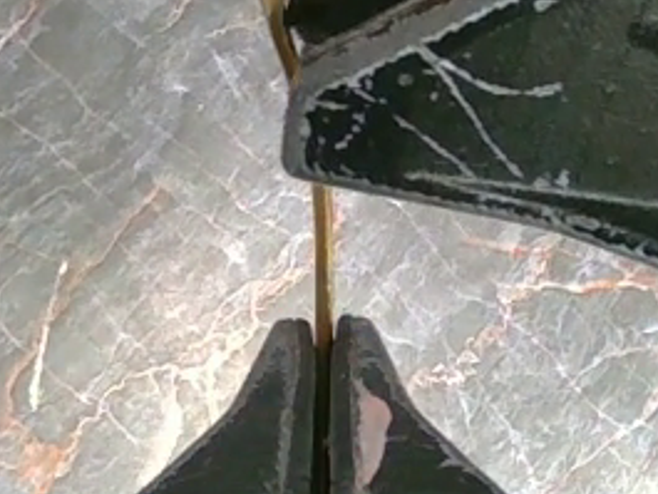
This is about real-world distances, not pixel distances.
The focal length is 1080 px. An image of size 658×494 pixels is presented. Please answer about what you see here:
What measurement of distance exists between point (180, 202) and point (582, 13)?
0.561ft

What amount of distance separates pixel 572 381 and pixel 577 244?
0.127 ft

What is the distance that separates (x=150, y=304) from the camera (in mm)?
251

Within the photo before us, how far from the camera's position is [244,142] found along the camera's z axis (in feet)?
0.856

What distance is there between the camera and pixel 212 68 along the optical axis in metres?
0.257

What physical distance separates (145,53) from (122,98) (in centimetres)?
1.2

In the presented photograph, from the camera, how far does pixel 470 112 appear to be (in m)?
0.101

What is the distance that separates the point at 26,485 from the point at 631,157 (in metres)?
0.177

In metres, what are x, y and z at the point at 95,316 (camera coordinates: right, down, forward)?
(-0.053, 0.016, 0.245)

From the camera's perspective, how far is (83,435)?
0.244m

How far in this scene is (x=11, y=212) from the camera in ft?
0.777

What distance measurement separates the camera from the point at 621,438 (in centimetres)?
31.3

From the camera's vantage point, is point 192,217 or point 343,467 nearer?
point 343,467

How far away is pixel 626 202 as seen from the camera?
0.108 m

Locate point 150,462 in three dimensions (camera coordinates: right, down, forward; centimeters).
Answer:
(-4.1, 5.0, 25.1)

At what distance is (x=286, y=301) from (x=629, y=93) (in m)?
0.174

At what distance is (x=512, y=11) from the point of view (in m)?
0.093

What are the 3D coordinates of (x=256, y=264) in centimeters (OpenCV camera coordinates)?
(-1.8, 0.4, 26.2)

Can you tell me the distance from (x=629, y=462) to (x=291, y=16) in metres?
0.233
